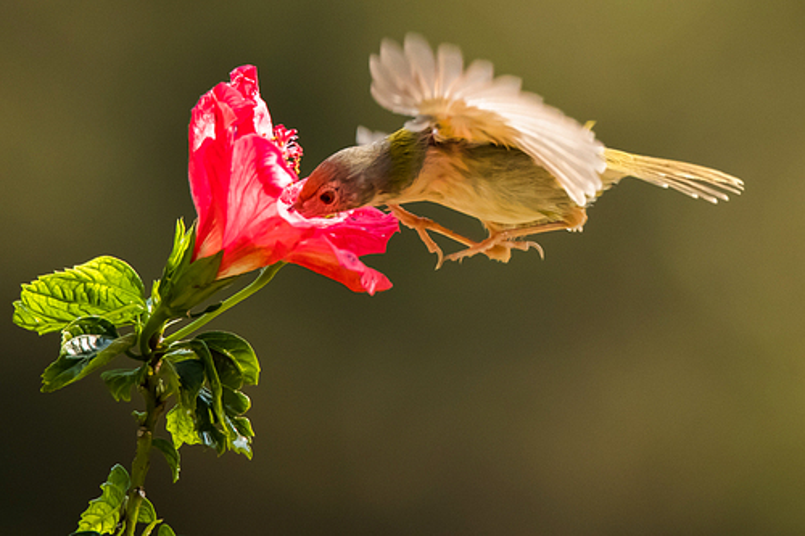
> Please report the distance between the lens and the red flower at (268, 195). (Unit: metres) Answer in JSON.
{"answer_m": 0.184}
